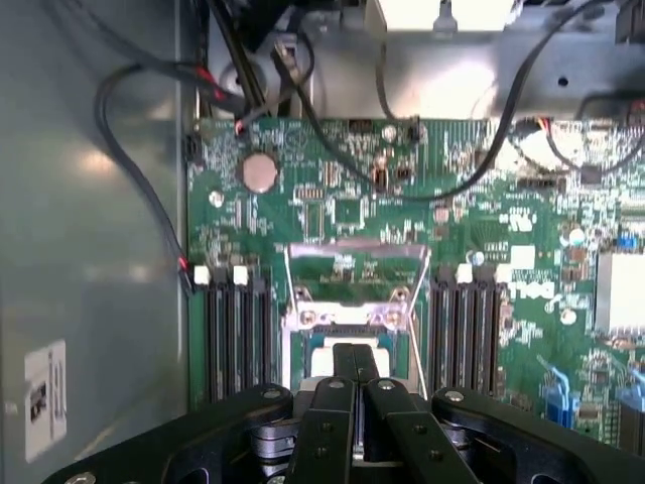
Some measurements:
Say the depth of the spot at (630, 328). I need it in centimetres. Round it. I'd estimate 21 cm.
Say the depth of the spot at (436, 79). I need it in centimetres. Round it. I'd estimate 23 cm.
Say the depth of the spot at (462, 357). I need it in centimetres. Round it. I'd estimate 22 cm.
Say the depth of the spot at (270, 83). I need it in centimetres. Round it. I'd estimate 23 cm.
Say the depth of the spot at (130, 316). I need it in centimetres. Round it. I'd estimate 16 cm.
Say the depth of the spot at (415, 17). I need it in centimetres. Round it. I'd estimate 13 cm.
